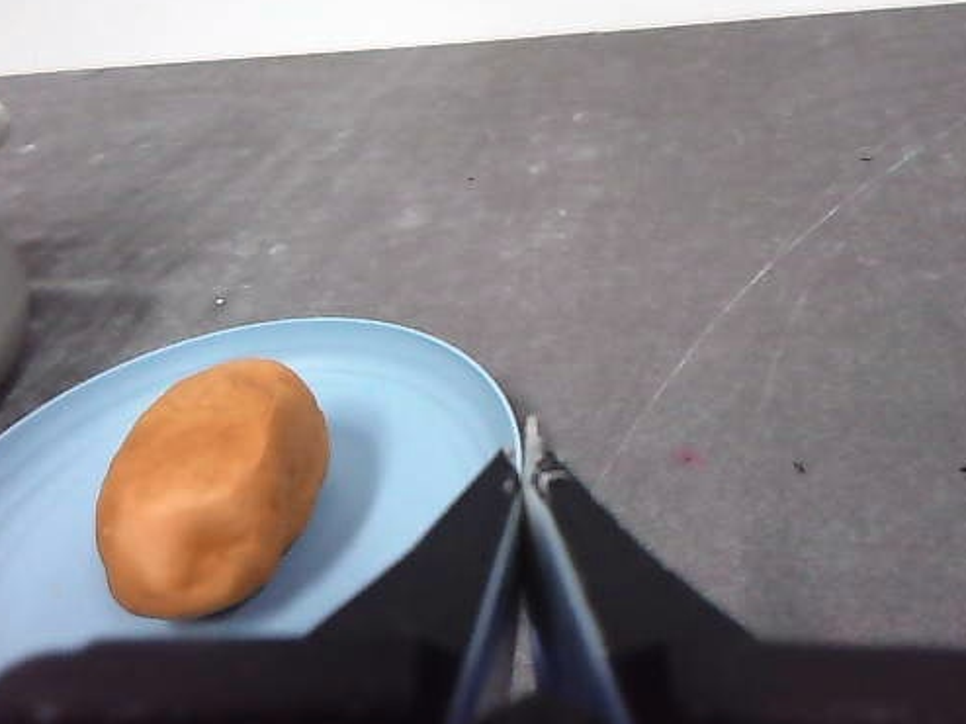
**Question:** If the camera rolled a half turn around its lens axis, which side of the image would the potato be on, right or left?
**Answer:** Right.

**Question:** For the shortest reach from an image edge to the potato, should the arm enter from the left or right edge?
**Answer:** Left.

